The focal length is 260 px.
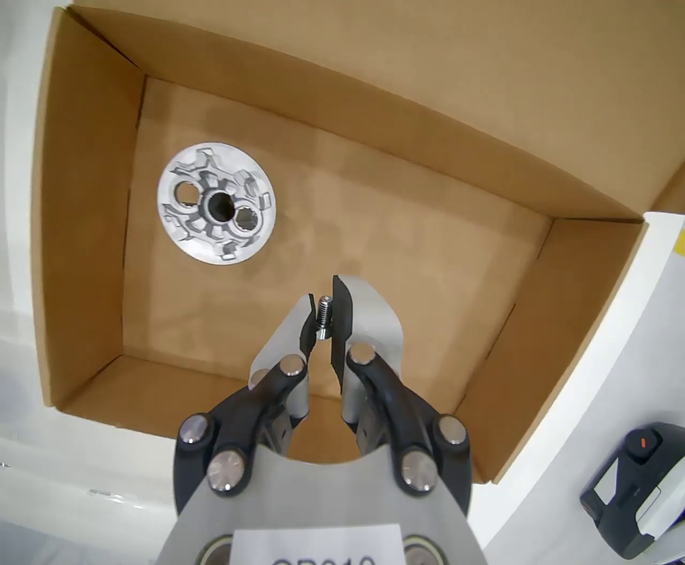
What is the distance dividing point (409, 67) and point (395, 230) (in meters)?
0.10

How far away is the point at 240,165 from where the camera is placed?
0.12 m

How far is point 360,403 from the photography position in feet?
0.29

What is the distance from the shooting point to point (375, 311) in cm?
9.8

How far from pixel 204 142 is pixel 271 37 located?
0.09 metres

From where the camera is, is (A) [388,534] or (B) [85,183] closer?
(A) [388,534]

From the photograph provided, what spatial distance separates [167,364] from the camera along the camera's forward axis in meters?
0.21

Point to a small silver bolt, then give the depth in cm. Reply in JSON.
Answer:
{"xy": [324, 317], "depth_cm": 12.1}

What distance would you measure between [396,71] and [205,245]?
0.12 meters

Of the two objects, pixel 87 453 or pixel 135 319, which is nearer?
pixel 135 319

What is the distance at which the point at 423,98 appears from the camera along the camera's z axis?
111 millimetres

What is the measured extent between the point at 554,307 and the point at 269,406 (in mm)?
220

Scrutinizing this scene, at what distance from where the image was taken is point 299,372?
0.08 metres

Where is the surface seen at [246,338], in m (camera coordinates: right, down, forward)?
(-0.071, 0.047, 0.207)

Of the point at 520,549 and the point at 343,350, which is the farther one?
the point at 520,549

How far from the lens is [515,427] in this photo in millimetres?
187

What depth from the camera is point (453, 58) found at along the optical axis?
103 millimetres

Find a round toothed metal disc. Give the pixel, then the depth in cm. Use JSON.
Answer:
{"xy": [217, 203], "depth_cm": 12.5}

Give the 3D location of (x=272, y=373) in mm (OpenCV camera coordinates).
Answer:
(-20, 30, 83)
